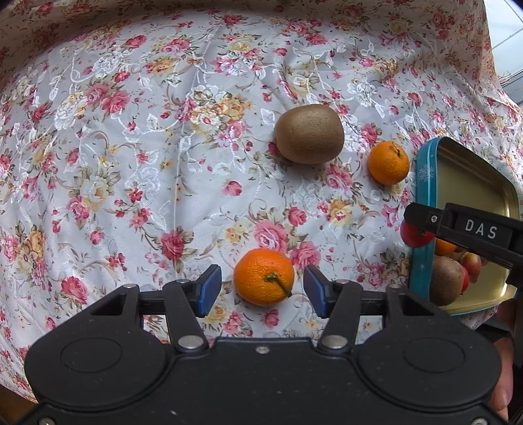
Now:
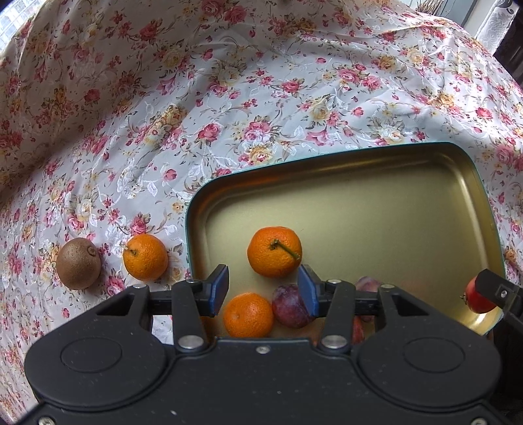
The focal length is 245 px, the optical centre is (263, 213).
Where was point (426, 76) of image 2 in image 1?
[502, 139]
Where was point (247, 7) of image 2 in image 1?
[450, 35]
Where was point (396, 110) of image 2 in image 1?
[492, 151]
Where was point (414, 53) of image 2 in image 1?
[499, 121]
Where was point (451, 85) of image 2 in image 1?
[512, 153]
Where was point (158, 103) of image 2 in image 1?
[377, 48]
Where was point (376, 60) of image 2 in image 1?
[485, 113]
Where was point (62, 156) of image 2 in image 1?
[251, 17]
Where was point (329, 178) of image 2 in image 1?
[468, 171]
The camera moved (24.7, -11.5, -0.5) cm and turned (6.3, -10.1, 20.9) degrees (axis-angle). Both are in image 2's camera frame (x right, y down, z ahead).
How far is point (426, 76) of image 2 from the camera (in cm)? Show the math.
In image 1: (502, 139)
Lens distortion: too large to triangulate
Depth by eye: about 25.9 cm
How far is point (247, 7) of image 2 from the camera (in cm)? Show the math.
In image 1: (450, 35)
Lens distortion: too large to triangulate
Depth by eye: about 22.1 cm
